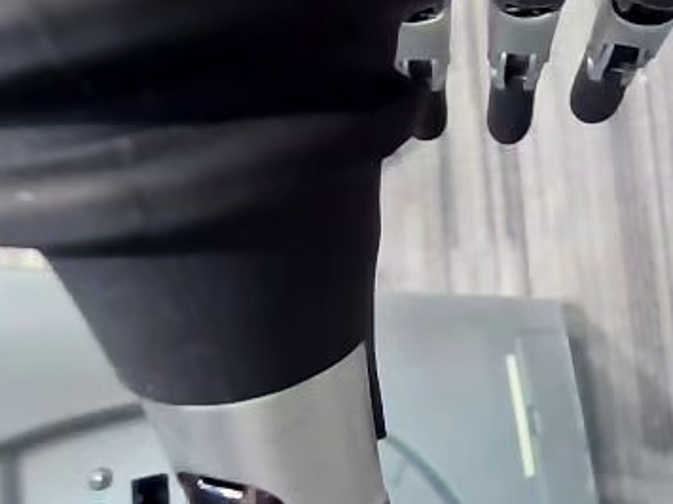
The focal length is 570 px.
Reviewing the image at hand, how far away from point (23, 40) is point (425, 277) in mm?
575

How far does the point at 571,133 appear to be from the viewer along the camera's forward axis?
50.4 centimetres

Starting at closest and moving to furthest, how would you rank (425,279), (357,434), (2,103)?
(2,103), (357,434), (425,279)

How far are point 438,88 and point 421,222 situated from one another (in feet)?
1.562

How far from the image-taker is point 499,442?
0.447 metres

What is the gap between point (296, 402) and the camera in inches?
2.51

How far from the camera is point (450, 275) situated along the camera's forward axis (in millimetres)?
581

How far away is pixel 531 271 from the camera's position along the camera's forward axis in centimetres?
50.8

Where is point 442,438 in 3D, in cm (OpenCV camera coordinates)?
(7.7, 13.5, 40.5)

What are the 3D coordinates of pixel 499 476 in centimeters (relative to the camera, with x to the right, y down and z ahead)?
(12.9, 17.8, 44.0)

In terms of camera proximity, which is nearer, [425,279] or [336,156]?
[336,156]

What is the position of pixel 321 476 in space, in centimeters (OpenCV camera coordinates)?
(-0.2, 2.7, 7.0)

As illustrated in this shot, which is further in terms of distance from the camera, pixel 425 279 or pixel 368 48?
pixel 425 279

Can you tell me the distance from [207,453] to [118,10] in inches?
1.83

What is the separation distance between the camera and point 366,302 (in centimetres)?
6.7

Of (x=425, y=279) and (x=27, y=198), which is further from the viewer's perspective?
(x=425, y=279)

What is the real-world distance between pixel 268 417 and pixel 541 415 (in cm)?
47.8

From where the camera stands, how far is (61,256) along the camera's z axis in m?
0.056

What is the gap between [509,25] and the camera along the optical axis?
134mm

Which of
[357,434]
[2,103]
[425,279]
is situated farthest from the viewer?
[425,279]

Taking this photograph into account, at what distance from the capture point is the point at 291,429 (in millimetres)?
65

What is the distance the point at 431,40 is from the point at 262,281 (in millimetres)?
88

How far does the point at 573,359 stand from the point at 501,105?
0.362 m
